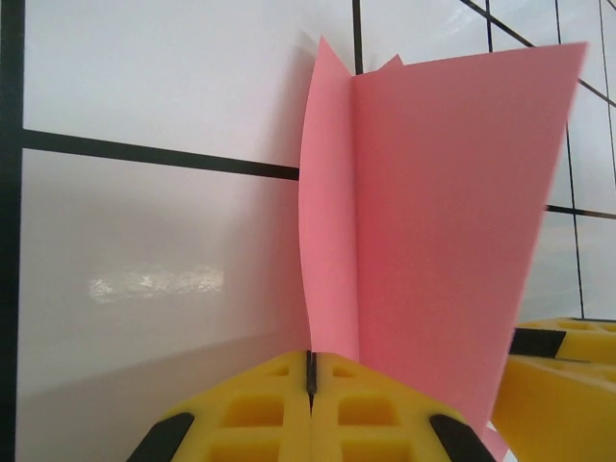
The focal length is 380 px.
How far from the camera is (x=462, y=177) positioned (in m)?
0.102

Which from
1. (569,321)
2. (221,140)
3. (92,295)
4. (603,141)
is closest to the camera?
(92,295)

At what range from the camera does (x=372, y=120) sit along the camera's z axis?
0.121 metres

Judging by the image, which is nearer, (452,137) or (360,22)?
(452,137)

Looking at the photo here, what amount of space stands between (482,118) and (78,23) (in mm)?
98

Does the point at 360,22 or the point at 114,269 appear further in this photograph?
the point at 360,22

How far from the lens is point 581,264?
0.839 ft

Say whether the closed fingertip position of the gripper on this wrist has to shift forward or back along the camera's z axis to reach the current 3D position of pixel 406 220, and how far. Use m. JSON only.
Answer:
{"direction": "forward", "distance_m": 0.021}

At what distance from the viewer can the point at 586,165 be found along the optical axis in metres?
0.276

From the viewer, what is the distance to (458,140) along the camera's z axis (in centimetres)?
10.1

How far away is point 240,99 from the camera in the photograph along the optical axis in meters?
0.108

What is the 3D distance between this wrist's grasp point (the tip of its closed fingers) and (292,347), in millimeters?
19

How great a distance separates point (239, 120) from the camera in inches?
4.21

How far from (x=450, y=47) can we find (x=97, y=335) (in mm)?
183

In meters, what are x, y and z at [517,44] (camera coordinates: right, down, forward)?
(0.124, -0.111, 0.221)

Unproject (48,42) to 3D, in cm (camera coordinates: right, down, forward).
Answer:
(-5.5, -4.1, 8.1)

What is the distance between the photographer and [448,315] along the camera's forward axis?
107 millimetres

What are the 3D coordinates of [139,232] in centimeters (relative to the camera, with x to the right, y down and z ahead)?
(-3.9, 0.0, 8.9)

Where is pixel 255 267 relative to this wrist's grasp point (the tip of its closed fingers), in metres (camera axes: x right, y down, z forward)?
(-0.016, -0.025, 0.013)

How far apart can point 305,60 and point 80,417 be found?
0.376 ft

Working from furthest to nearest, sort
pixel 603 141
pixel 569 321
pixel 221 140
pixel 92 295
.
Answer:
pixel 603 141
pixel 569 321
pixel 221 140
pixel 92 295

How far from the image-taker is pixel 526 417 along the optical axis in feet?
0.295

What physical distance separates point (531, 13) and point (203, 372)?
0.919 ft

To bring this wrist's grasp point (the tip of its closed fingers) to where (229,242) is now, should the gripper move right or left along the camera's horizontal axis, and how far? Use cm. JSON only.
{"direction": "left", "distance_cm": 2.2}

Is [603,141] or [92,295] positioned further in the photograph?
[603,141]

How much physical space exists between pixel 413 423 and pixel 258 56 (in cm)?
10.3
